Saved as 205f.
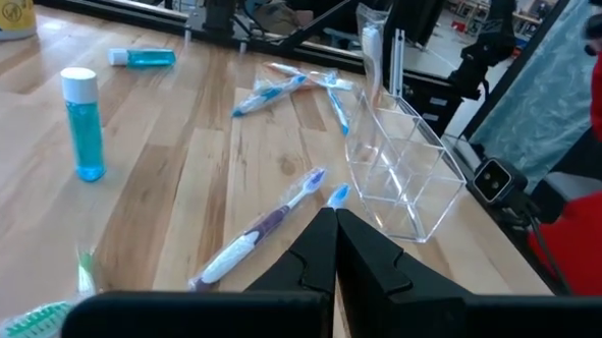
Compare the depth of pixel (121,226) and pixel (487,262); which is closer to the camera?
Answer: Pixel (121,226)
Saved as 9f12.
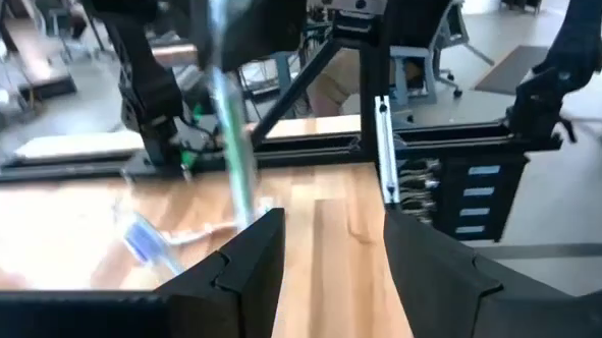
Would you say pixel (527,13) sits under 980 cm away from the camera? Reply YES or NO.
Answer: YES
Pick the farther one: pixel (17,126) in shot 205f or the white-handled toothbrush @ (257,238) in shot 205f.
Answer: Pixel (17,126) in shot 205f
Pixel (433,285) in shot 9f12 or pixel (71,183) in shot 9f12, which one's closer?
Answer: Pixel (433,285) in shot 9f12
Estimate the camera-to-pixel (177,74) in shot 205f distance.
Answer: ~51.8 cm
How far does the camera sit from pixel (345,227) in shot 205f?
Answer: ~8.9 cm
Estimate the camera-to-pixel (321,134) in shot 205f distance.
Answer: ~47.3 cm
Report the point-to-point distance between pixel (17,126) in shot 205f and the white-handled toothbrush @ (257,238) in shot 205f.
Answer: ~27.1 cm
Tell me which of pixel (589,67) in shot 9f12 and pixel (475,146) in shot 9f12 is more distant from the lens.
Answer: Pixel (475,146) in shot 9f12
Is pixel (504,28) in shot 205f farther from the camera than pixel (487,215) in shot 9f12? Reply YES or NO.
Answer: YES
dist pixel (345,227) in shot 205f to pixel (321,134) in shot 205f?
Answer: ~39.0 cm
